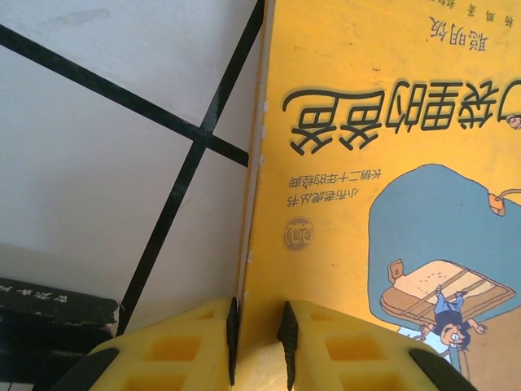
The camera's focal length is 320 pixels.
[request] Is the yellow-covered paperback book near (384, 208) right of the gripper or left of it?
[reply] right
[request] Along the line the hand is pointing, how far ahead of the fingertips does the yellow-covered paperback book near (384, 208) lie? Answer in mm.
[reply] 17 millimetres
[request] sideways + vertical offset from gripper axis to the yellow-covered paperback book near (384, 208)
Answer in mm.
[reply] 37 millimetres right, 26 millimetres up
